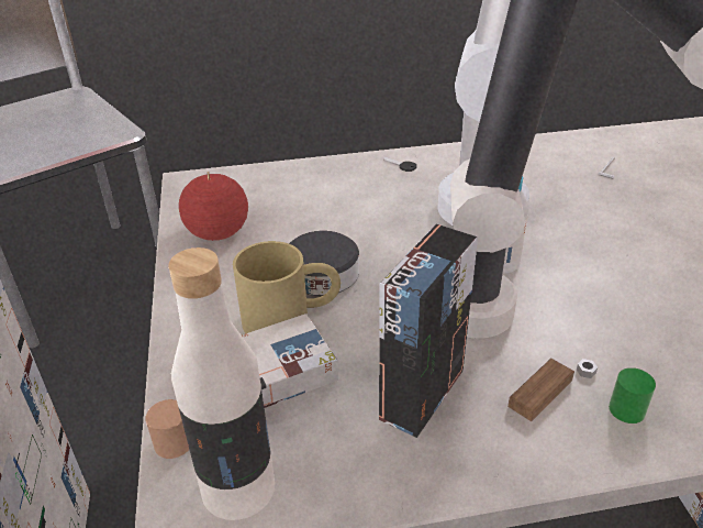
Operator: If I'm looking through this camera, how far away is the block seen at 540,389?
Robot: Approximately 61.8 cm
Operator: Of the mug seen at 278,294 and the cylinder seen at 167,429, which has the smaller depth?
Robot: The cylinder
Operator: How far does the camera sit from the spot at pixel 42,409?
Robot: Approximately 116.4 cm
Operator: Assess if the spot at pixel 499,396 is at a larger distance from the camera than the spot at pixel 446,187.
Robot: No
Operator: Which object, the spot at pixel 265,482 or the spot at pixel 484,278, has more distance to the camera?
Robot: The spot at pixel 484,278
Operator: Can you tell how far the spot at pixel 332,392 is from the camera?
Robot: Approximately 64.1 cm
